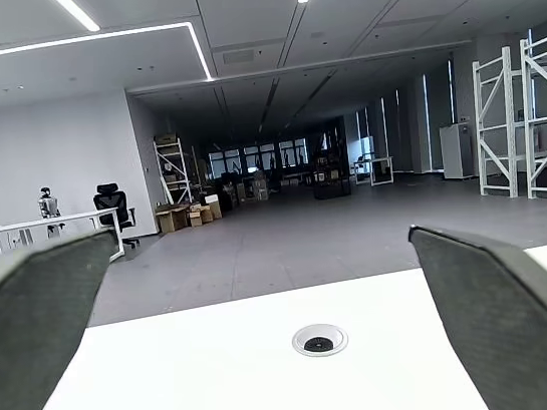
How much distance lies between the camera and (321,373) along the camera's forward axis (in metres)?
0.28

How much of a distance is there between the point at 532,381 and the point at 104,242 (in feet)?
0.35

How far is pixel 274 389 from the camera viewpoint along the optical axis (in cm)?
27.5

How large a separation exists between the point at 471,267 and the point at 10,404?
0.312ft

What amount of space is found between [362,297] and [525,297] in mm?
397

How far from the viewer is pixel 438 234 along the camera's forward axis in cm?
7.9

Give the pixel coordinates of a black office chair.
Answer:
(113, 203)

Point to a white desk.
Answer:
[35,225]

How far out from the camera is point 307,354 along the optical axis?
315 millimetres

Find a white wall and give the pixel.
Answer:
(45, 156)

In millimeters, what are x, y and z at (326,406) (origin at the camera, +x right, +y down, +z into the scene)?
(45, 171, 243)

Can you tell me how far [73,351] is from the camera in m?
0.07

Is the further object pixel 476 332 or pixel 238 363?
pixel 238 363

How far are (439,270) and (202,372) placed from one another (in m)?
0.31

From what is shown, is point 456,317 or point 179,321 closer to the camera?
point 456,317

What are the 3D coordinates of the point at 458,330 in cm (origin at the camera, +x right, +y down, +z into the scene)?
(4.5, 3.1, 7.1)

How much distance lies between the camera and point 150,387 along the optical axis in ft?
1.01

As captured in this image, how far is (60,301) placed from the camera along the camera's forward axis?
69mm

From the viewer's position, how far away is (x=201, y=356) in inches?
13.70

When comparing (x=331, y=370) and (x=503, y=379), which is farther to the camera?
(x=331, y=370)
